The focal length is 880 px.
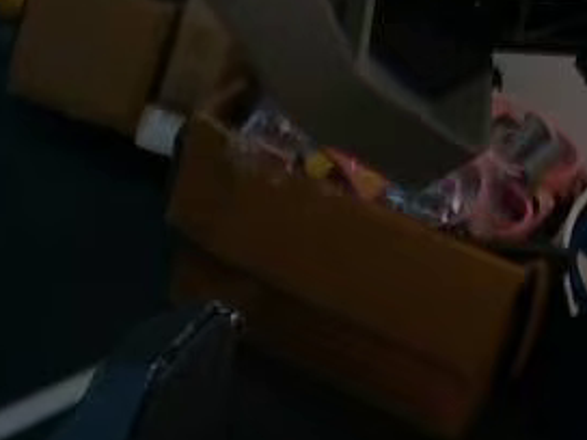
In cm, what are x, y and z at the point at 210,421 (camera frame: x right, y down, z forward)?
(-0.9, 2.2, 9.7)

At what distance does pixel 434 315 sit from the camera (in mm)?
946

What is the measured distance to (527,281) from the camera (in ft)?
3.036

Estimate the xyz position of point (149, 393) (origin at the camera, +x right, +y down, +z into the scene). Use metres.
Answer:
(-0.013, 0.016, 0.083)

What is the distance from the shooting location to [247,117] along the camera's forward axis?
1005 mm

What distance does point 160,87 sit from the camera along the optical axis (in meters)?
1.286

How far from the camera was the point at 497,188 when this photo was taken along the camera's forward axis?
0.967 m

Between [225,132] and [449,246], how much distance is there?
0.893ft

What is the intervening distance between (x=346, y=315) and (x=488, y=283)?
16.7 cm

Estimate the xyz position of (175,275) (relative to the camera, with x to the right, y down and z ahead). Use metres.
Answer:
(-0.135, 0.065, 1.068)

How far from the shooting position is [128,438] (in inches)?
3.03

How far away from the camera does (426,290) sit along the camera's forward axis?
938mm

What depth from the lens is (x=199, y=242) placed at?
3.328 ft

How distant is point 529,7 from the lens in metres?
0.202
